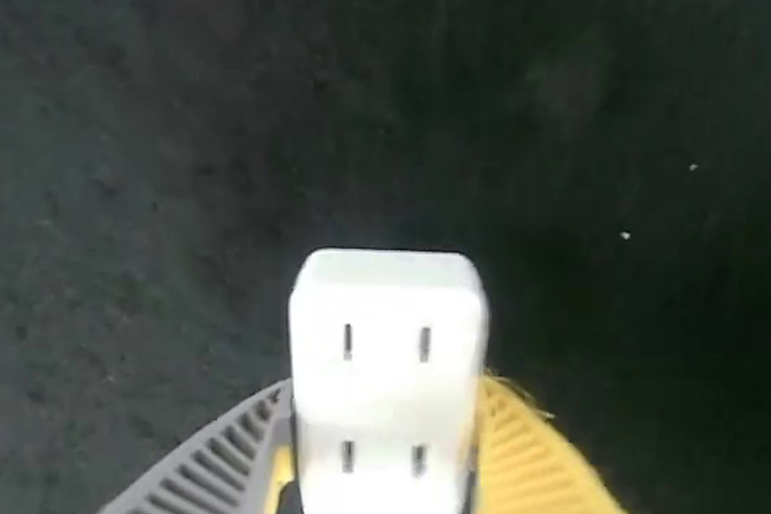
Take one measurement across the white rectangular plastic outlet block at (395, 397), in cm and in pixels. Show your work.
True size ≈ 3.2 cm
Endpoints: (294, 394), (474, 400)
Size in the image = √((474 - 294)² + (400 - 394)²) = 180 px
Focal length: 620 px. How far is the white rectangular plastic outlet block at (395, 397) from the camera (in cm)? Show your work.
Depth = focal length · true size / size in the image = 620 · 3.2 / 180 = 11.0 cm
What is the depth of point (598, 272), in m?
0.13
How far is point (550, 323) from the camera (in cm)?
13.2
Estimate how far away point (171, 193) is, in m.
0.14
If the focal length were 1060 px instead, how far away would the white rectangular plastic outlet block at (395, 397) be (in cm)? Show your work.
Depth = focal length · true size / size in the image = 1060 · 3.2 / 180 = 18.8 cm
